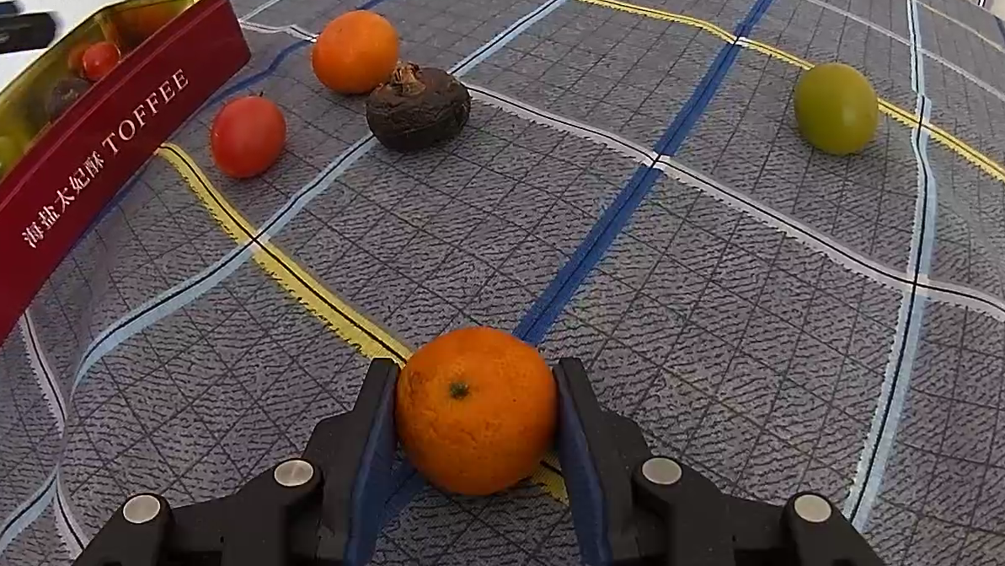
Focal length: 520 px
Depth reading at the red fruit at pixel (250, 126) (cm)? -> 18.6 centimeters
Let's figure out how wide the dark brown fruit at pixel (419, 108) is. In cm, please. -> 3.6 centimeters
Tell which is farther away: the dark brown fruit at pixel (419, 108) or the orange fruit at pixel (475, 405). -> the dark brown fruit
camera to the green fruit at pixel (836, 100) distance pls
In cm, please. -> 15.0 centimeters
